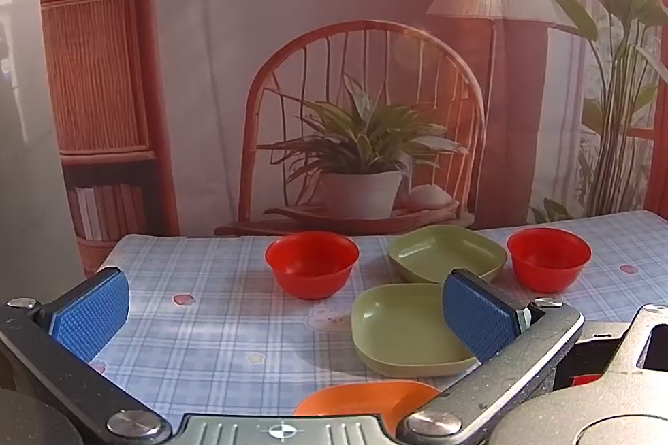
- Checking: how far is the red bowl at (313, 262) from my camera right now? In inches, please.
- The depth is 26.6 in.
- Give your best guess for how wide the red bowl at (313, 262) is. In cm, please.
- Maybe 10.8 cm.
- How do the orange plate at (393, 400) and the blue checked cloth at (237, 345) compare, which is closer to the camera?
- It's the orange plate.
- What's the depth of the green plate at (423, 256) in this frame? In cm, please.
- 69.2 cm from the camera.
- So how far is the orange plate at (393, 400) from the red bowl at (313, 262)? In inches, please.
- It's about 10.7 in.
